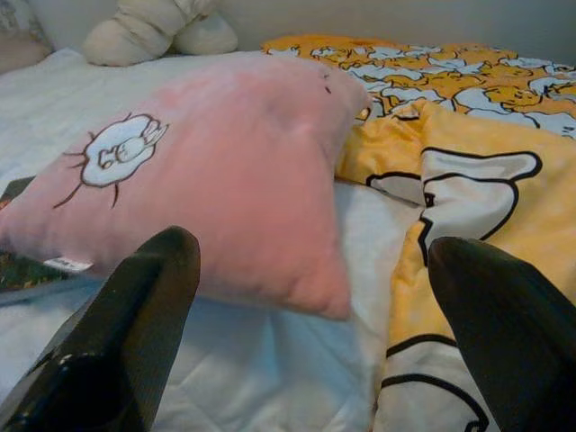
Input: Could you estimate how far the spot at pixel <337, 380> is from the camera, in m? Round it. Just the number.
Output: 0.28
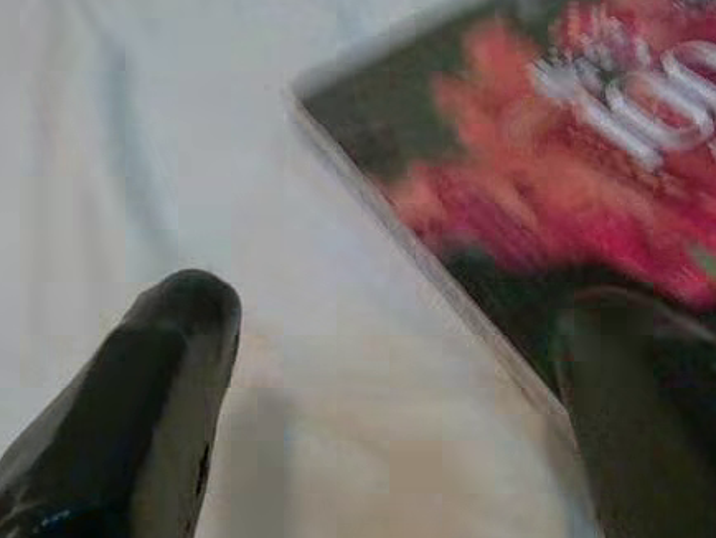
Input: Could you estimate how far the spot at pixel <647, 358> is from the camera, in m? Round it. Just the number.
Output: 0.08
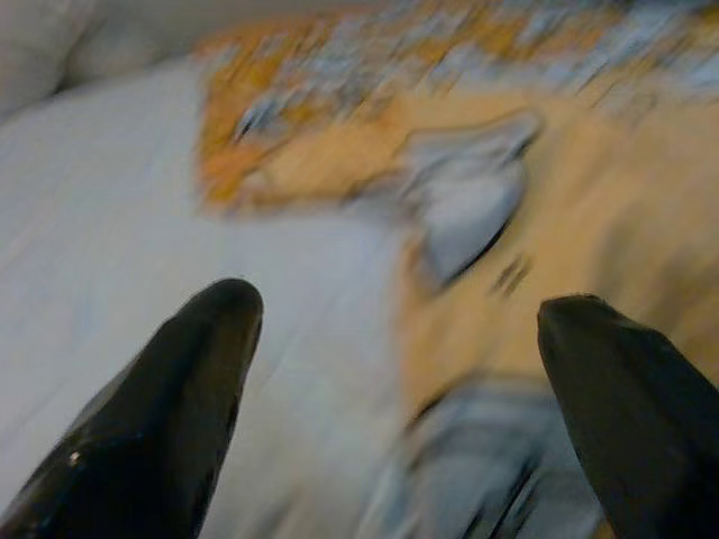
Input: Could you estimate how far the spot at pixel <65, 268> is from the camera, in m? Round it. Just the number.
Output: 0.46
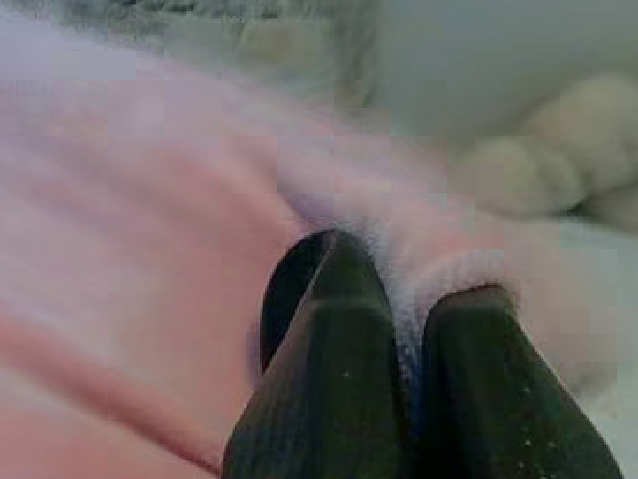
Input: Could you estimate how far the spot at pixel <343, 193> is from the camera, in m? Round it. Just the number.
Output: 0.10
